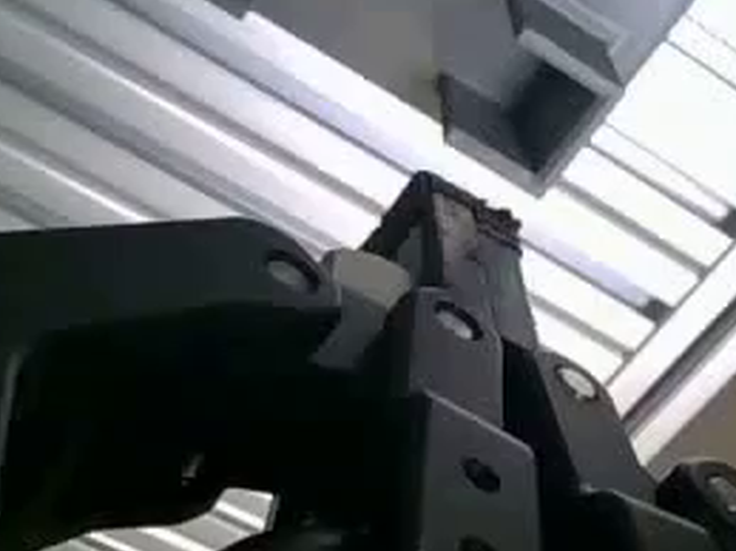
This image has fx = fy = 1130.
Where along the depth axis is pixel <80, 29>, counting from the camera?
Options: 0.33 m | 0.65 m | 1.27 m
0.33 m
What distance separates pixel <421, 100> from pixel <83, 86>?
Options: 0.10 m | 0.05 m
0.10 m
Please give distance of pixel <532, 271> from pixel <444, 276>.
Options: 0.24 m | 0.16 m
0.24 m
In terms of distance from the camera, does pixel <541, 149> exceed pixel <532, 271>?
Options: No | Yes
No
